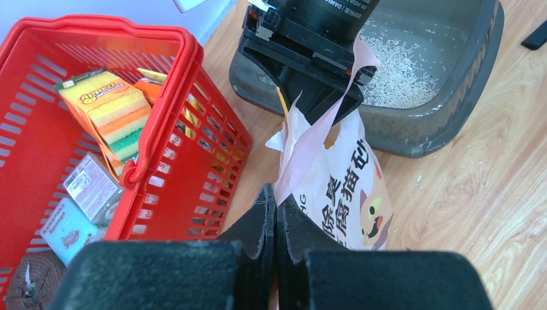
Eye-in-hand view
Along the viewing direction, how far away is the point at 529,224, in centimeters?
33.3 centimeters.
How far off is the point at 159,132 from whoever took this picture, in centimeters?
25.1 centimeters.
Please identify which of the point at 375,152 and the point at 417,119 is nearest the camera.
The point at 417,119.
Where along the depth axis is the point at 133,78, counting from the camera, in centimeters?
41.6 centimeters.
